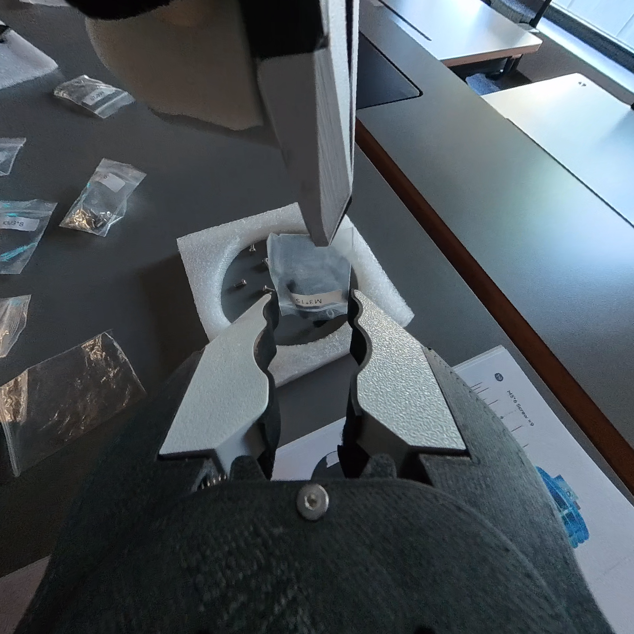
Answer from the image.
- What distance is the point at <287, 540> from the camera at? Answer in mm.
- 45 mm
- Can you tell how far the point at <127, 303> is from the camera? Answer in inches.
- 6.6 in
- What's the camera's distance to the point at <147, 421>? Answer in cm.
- 6.9 cm
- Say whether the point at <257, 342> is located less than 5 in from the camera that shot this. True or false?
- true
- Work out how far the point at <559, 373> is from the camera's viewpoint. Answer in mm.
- 175 mm
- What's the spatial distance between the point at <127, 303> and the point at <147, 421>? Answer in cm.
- 13.0 cm
